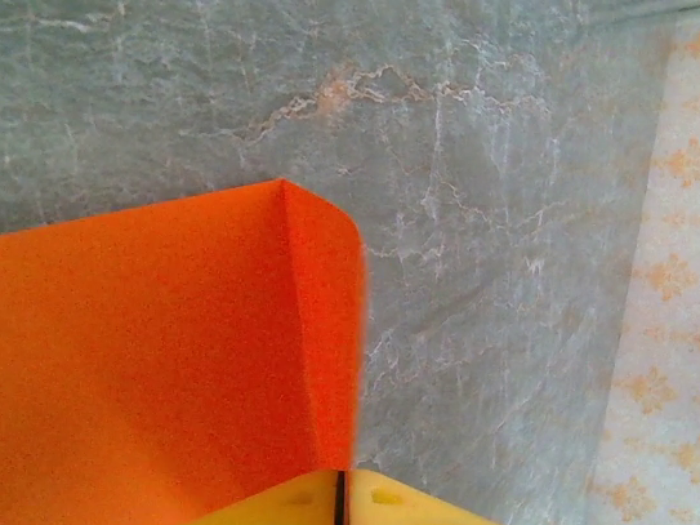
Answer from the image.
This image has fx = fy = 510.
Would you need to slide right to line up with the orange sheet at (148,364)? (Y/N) N
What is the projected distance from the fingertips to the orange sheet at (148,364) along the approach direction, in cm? 2.1 cm or so.
